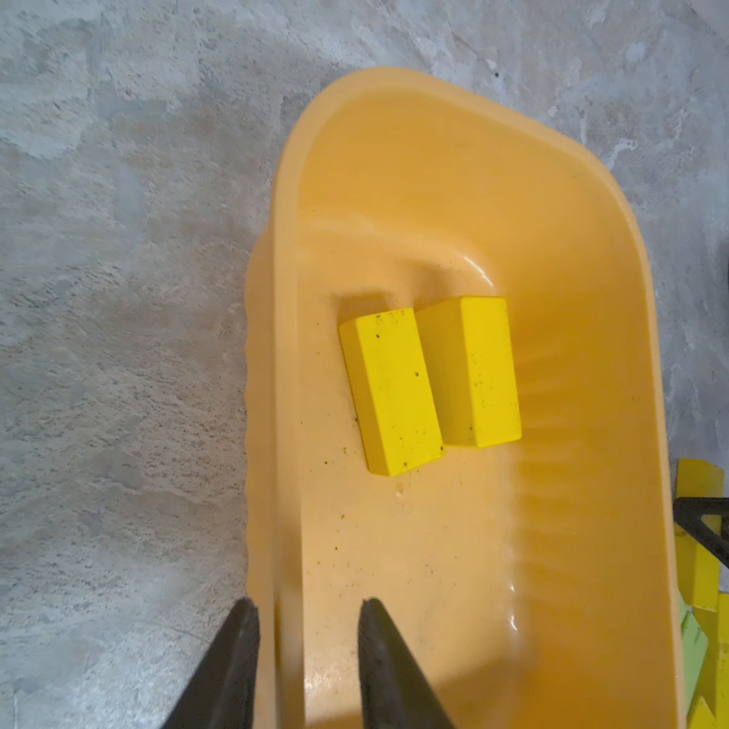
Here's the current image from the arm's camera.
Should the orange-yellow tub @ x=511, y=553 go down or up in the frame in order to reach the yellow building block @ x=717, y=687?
down

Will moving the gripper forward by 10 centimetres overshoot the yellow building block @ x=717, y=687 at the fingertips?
yes

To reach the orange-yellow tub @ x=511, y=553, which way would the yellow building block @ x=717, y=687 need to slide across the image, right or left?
left

